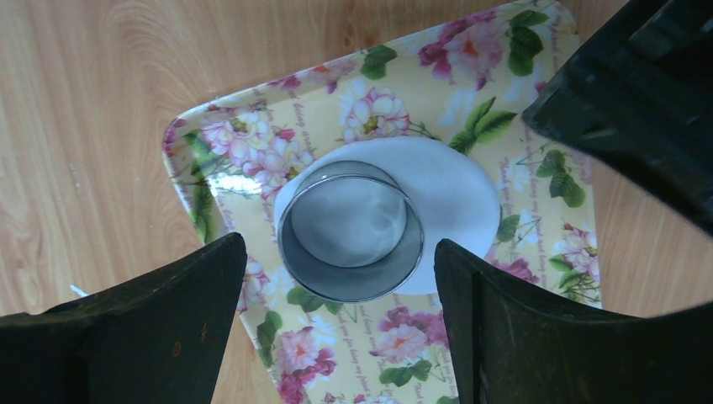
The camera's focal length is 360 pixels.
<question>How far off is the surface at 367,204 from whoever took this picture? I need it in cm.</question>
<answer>I'd say 20.3 centimetres.</answer>
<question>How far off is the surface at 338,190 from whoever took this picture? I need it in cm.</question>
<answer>I'd say 20.1 centimetres.</answer>
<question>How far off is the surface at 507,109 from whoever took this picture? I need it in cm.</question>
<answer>I'd say 19.7 centimetres.</answer>
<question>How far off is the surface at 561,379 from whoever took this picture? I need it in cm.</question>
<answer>I'd say 5.9 centimetres.</answer>
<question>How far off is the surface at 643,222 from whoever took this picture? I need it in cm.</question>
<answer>I'd say 23.0 centimetres.</answer>
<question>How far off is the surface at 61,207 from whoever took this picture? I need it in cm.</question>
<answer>I'd say 20.0 centimetres.</answer>
